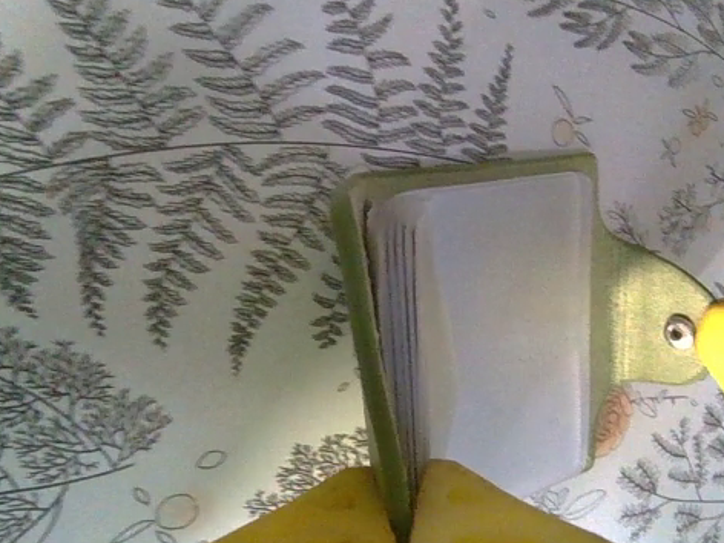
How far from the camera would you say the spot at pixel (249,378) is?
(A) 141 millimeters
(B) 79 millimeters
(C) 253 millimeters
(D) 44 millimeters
A
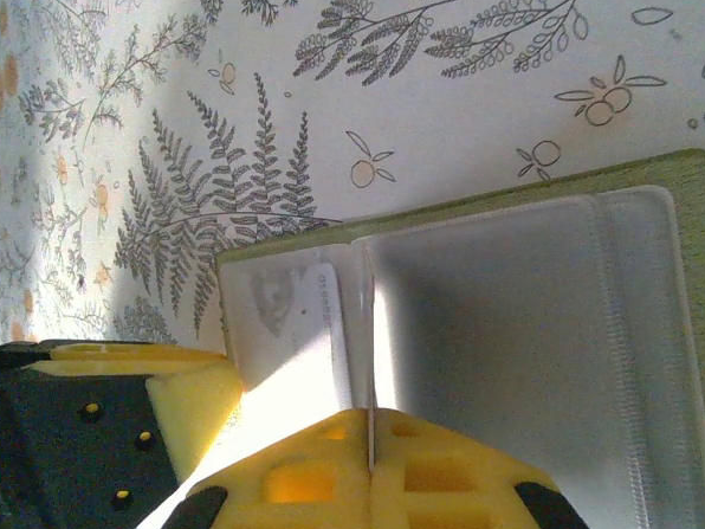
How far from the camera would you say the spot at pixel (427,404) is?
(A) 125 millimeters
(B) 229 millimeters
A
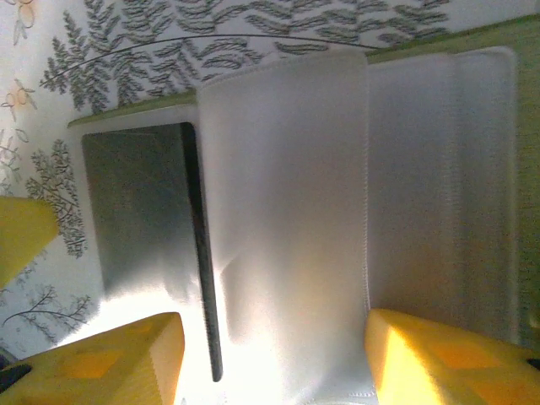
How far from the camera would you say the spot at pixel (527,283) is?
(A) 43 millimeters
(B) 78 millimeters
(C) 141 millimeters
B
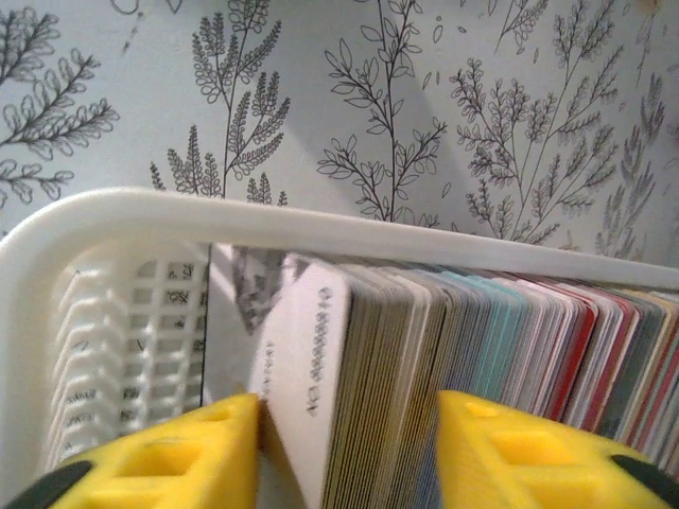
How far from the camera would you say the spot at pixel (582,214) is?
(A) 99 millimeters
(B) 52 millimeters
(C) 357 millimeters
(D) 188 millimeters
D
